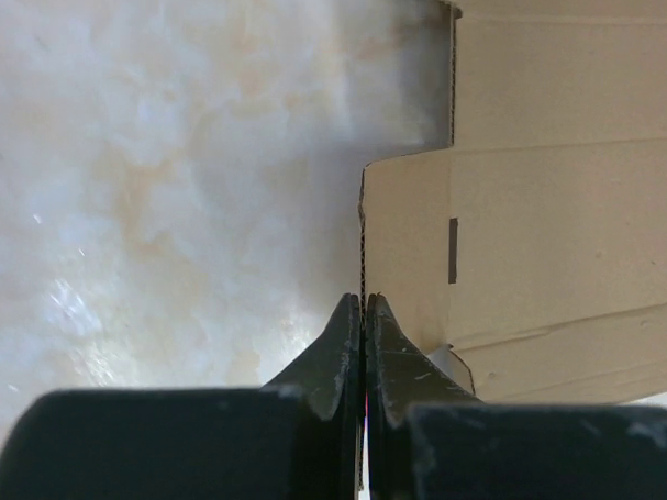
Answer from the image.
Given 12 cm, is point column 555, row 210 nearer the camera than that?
No.
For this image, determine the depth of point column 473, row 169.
Around 19.6 cm.
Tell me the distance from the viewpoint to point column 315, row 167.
Around 19.5 cm.
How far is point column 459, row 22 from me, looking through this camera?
Around 18.2 cm.
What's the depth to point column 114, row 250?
Around 18.8 cm.
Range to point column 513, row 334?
Around 21.9 cm.
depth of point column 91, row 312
Around 19.2 cm.
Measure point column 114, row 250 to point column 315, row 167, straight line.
Around 8.4 cm.
